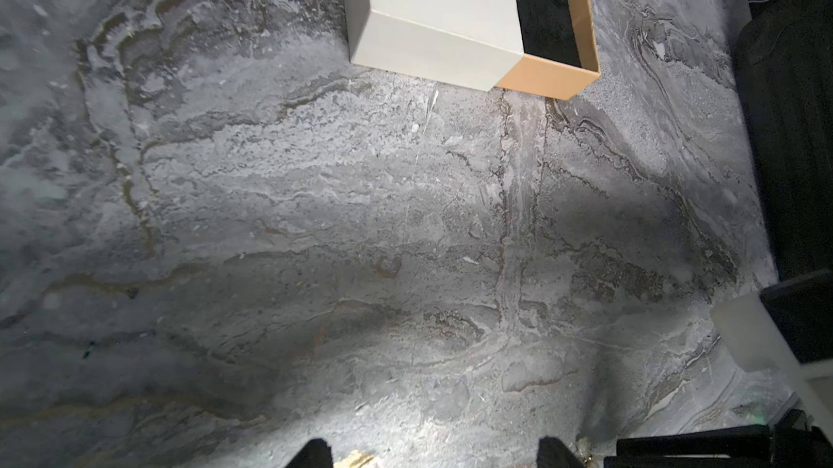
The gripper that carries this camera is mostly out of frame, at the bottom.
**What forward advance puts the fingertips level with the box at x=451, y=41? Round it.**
about 0.14 m

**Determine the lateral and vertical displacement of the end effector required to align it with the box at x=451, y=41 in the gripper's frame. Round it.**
right: 0.01 m, up: 0.11 m

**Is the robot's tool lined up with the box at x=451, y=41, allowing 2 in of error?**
no

